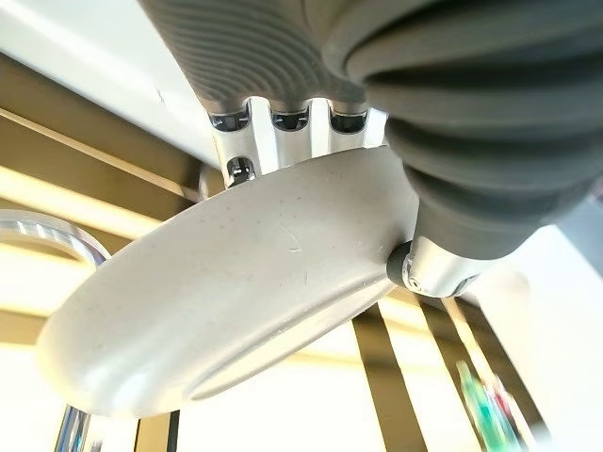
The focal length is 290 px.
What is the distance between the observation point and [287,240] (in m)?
0.094

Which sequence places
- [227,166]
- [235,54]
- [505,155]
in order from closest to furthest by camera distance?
1. [505,155]
2. [235,54]
3. [227,166]

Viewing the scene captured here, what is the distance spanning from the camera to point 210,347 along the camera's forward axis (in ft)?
0.315

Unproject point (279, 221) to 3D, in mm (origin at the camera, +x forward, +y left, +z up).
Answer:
(94, 9, 7)

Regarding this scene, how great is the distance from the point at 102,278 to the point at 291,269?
0.208 feet

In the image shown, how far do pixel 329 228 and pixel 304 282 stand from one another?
0.020m

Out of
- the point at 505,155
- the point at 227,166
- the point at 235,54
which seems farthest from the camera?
the point at 227,166

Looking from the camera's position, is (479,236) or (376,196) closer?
(479,236)

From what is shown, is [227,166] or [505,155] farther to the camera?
[227,166]

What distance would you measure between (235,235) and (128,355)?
52 millimetres

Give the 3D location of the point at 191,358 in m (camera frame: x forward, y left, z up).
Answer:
(0.098, 0.038, -0.038)

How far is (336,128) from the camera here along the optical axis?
0.137 m

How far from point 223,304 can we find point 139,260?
0.031 metres

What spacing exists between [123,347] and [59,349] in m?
0.029

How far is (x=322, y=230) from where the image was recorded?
0.098 metres

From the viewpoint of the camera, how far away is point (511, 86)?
46 mm

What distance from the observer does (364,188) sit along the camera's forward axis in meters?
0.105

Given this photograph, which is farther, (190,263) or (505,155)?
(190,263)

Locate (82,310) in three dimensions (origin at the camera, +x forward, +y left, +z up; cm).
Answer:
(9.8, 7.5, -2.2)

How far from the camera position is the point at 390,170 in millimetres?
111

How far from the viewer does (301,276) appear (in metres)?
0.096

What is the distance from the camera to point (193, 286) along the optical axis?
0.091 metres

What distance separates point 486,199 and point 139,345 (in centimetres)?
10.6
